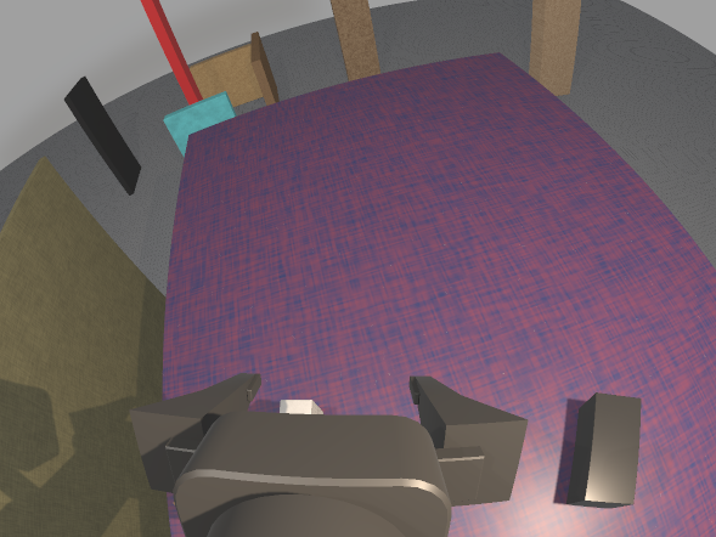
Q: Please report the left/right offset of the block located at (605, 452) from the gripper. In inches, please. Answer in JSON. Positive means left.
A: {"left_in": -8.2}
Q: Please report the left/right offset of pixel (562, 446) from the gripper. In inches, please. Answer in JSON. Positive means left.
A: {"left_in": -7.7}
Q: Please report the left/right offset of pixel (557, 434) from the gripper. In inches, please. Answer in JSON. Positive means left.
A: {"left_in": -7.6}
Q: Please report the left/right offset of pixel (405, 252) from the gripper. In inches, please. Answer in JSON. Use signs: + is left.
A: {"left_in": -2.6}
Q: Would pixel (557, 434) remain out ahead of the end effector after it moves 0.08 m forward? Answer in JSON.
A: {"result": true}
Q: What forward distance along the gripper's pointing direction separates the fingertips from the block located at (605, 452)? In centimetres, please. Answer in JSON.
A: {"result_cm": 7.4}
